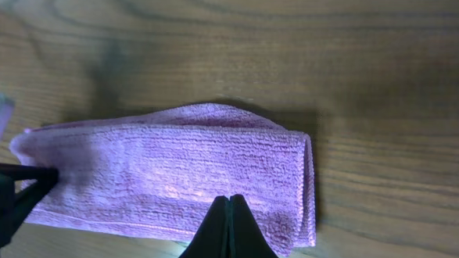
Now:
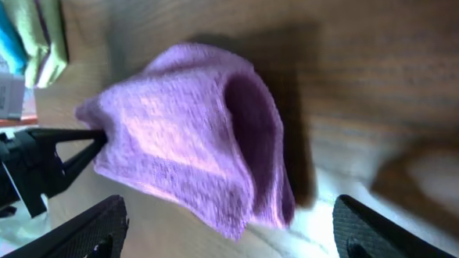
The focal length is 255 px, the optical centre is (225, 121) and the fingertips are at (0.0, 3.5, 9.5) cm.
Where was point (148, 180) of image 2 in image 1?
[153, 220]
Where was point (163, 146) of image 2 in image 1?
[190, 186]
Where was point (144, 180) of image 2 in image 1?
[144, 221]
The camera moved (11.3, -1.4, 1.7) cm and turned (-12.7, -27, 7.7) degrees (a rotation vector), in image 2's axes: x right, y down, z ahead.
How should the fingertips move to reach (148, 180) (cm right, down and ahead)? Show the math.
Same point in image 1: (153, 220)
Lens distortion: small
Without the rotation = (153, 220) rotated by (12.7, 27, -7.7) degrees = (286, 158)
Disparity in x = 286 − 148 = 138 px
Pixels from centre = 286 − 225 = 61 px
Depth = (focal length × move right − pixels from centre × move ahead) ÷ disparity = (255 × 11.3 − 61 × 1.7) ÷ 138 = (2881.5 − 103.7) ÷ 138 = 2777.8 ÷ 138 = 20.1 cm
Right of the camera = (x − centre x) × depth ÷ focal length = (148 − 225) × 20.1 ÷ 255 = -6.1 cm
Down from the camera = (y − centre y) × depth ÷ focal length = (180 − 121) × 20.1 ÷ 255 = 4.7 cm
Offset = (right, down, depth) − fingertips = (-6.1, 4.7, 20.1) − (0.0, 3.5, 9.5) = (-6.1, 1.2, 10.6) cm
Between the fingers? no
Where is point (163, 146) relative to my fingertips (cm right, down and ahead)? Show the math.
Same point in image 1: (190, 186)
Lens distortion: small
Without the rotation = (190, 186) rotated by (12.7, 27, -7.7) degrees = (319, 125)
Disparity in x = 319 − 163 = 156 px
Pixels from centre = 319 − 225 = 94 px
Depth = (focal length × move right − pixels from centre × move ahead) ÷ disparity = (255 × 11.3 − 94 × 1.7) ÷ 156 = (2881.5 − 159.8) ÷ 156 = 2721.7 ÷ 156 = 17.4 cm
Right of the camera = (x − centre x) × depth ÷ focal length = (163 − 225) × 17.4 ÷ 255 = -4.2 cm
Down from the camera = (y − centre y) × depth ÷ focal length = (146 − 121) × 17.4 ÷ 255 = 1.7 cm
Offset = (right, down, depth) − fingertips = (-4.2, 1.7, 17.4) − (0.0, 3.5, 9.5) = (-4.2, -1.8, 7.9) cm
Between the fingers? no
